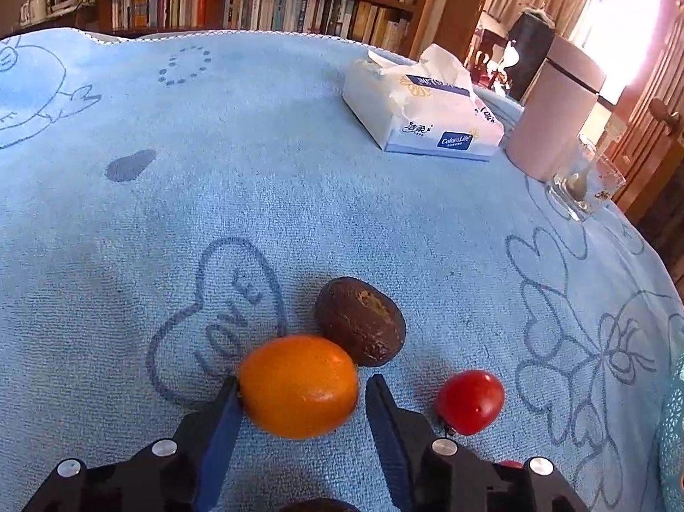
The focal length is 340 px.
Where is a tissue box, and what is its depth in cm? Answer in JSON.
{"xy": [422, 113], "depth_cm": 20.7}
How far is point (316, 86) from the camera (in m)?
0.27
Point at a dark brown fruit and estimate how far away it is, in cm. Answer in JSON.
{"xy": [359, 329], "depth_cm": 12.0}
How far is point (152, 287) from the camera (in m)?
0.14
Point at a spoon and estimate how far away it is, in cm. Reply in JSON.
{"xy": [580, 183], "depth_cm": 24.4}
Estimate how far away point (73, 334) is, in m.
0.12
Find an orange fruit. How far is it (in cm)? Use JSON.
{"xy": [298, 386], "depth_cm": 10.2}
